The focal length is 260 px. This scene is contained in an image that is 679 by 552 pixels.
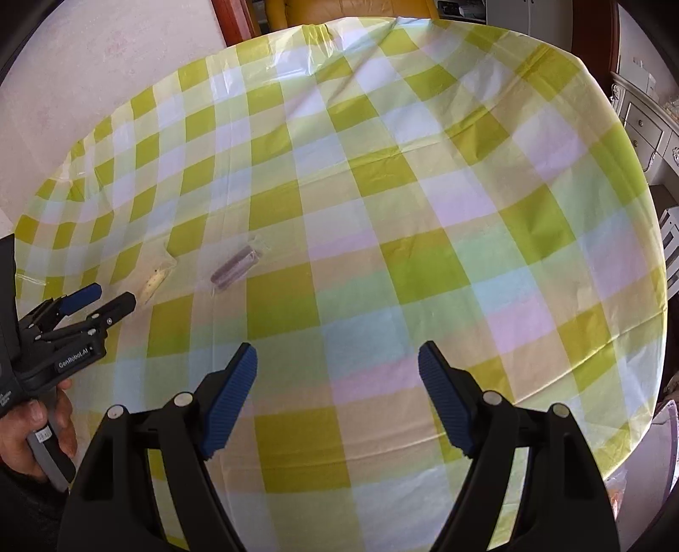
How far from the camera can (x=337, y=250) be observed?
21.0 cm

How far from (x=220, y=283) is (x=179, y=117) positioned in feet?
1.129

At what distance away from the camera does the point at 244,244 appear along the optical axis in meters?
0.232

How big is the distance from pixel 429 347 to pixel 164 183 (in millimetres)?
407

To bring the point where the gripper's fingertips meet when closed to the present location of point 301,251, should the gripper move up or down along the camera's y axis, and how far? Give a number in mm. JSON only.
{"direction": "up", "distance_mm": 60}

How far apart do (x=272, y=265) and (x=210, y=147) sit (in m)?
0.248

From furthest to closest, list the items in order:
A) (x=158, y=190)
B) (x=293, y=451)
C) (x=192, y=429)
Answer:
(x=158, y=190), (x=293, y=451), (x=192, y=429)

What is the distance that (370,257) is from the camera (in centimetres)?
20.0

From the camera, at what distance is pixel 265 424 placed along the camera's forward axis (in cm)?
14.8

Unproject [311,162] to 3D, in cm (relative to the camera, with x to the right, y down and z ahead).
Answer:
(-3.0, -12.9, 26.8)

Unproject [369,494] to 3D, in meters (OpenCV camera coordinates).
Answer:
(0.018, 0.127, 0.115)

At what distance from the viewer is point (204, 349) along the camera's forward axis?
7.18 inches

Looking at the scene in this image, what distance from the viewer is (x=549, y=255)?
163 mm

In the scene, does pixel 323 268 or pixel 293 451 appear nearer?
pixel 293 451

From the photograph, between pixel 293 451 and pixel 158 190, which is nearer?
pixel 293 451

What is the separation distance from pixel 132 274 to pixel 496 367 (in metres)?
0.342

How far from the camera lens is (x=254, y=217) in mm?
249

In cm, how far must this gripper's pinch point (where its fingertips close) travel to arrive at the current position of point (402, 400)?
5.4

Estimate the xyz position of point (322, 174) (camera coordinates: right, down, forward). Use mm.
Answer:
(-16, -110, 257)

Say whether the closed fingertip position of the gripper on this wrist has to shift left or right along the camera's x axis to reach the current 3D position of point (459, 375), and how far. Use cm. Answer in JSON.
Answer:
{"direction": "right", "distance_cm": 4.3}

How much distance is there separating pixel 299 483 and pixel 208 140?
0.425 meters

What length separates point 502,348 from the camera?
0.478 ft

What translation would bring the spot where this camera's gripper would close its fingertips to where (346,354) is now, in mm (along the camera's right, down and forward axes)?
(4, 12, 36)

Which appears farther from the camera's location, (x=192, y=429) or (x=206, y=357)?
(x=206, y=357)

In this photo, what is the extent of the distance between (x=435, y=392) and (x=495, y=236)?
15.3 cm

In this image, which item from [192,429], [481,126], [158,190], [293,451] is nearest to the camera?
[192,429]

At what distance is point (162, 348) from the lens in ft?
0.617
